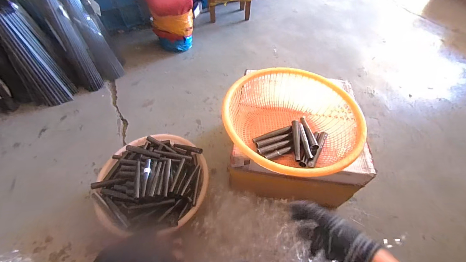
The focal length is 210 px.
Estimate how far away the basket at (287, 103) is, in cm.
67.8
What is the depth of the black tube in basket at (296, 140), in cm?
67.4
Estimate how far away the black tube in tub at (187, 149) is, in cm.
87.6
